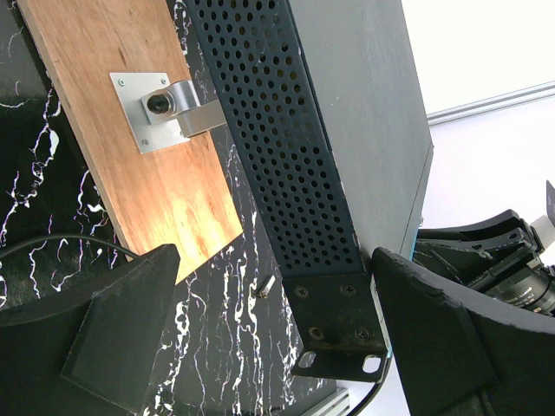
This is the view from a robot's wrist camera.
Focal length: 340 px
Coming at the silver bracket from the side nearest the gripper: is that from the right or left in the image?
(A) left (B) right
(B)
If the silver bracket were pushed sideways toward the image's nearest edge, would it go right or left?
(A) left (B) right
(A)
